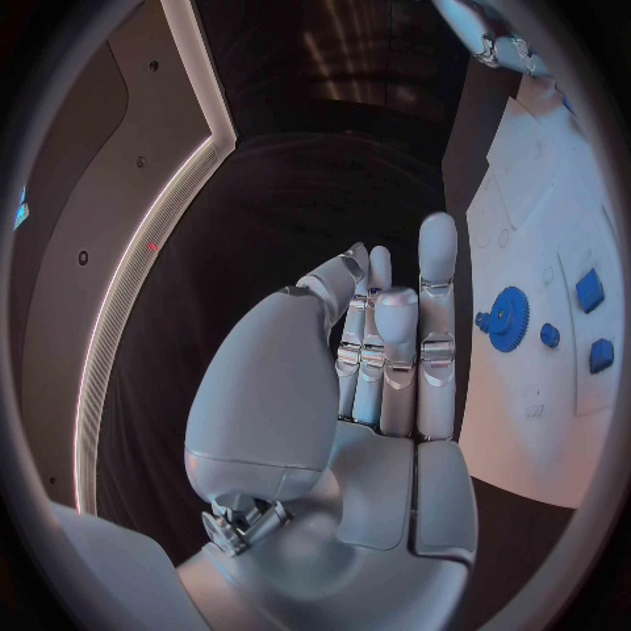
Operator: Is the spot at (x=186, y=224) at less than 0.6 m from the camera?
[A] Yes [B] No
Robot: B
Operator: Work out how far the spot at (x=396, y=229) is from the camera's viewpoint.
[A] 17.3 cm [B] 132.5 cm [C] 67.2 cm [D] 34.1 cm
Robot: C
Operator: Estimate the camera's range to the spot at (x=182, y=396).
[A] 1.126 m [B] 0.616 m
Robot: B
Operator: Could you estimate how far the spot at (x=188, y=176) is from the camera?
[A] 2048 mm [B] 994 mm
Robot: B
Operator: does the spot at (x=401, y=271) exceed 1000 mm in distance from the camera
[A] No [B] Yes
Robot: A
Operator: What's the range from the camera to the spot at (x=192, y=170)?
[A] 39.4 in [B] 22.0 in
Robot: A
